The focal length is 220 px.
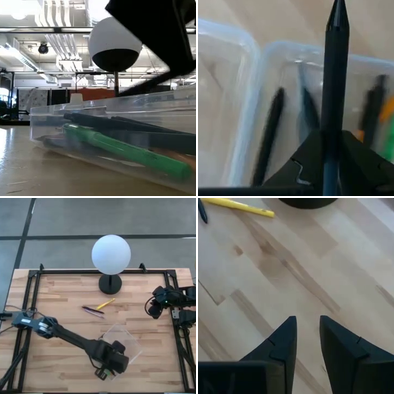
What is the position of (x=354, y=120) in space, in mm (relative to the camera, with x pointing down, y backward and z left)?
(18, -178, -48)

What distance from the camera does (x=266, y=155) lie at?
181 mm

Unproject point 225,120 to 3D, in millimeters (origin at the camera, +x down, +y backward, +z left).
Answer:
(20, -193, 60)

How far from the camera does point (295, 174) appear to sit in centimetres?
6.4

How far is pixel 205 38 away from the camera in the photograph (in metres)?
0.198

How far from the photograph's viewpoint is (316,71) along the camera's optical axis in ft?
0.604

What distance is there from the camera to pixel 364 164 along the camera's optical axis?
0.222 ft

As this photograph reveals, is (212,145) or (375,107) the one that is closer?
(375,107)

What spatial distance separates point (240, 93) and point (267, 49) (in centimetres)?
4.4

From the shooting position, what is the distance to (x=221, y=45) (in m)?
0.196

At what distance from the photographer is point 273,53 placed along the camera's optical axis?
7.45 inches

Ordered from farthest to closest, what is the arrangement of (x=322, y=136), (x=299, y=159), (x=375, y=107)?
(x=375, y=107) → (x=322, y=136) → (x=299, y=159)

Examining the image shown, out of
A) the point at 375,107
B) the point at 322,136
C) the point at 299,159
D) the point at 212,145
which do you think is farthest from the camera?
the point at 212,145

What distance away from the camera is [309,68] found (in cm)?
18.5

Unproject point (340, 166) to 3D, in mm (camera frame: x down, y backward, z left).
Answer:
(26, -83, -17)

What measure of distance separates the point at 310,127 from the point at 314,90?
0.098 ft

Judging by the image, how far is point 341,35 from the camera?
0.090 meters

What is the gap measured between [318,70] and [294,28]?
41 millimetres

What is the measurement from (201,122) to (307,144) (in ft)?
0.456

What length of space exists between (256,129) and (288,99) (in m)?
0.037

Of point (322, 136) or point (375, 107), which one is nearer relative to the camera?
point (322, 136)

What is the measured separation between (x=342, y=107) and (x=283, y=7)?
12.7 centimetres

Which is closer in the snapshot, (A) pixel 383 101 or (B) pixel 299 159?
(B) pixel 299 159
